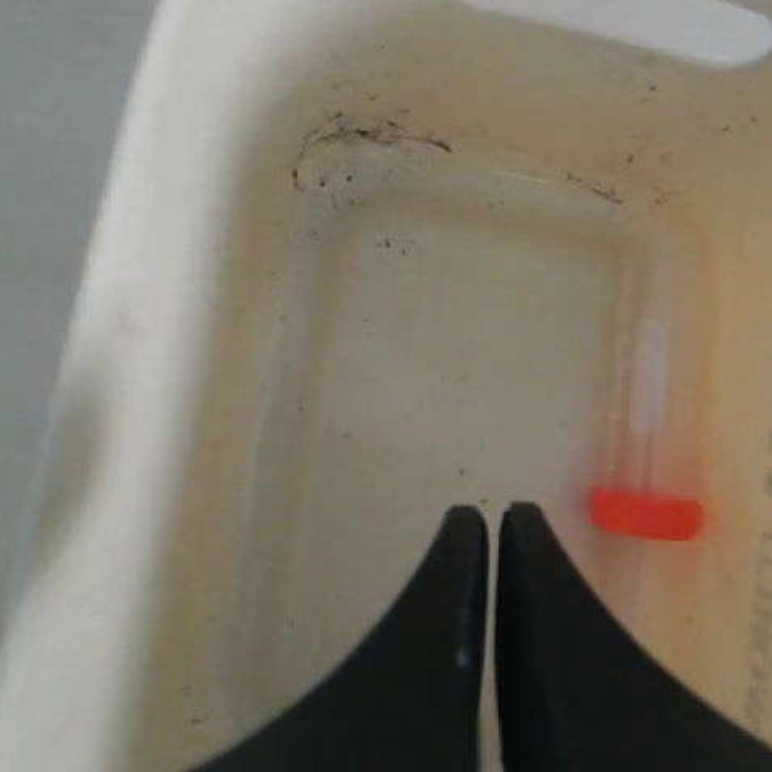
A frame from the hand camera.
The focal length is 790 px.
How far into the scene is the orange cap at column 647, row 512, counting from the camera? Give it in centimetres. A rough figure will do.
Approximately 25 cm.
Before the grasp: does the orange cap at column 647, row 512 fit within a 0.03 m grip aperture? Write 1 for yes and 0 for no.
1
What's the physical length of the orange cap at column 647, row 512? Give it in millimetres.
I'd guess 38 mm.
